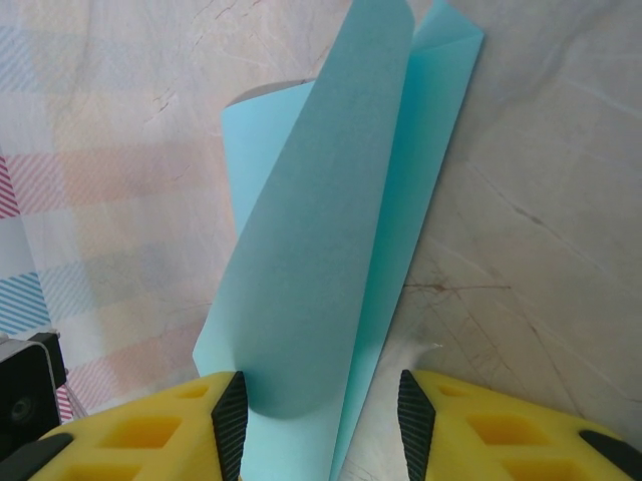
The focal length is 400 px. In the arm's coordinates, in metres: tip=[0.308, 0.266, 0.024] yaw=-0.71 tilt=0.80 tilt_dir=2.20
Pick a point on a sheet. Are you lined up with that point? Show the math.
Sheet: at (331, 251)
Where the gripper would land, going straight down: (328, 386)
Error right in the image ≈ 0.000 m
Error up in the image ≈ 0.035 m
Image right, in the arm's axes = (cos(yaw), sin(yaw)) = (cos(-0.71), sin(-0.71)) = (0.758, -0.652)
Image up, in the arm's axes = (-sin(yaw), cos(yaw)) = (0.652, 0.758)
Move = error right * image right + error up * image up = 0.000 * (0.758, -0.652) + 0.035 * (0.652, 0.758) = (0.023, 0.027) m
Goal = tip + move = (0.308, 0.266) + (0.023, 0.027) = (0.331, 0.293) m
Length of the move = sqrt(0.023^2 + 0.027^2) = 0.035 m
Lined up (within 0.02 m)? 0.035 >= 0.02, so no
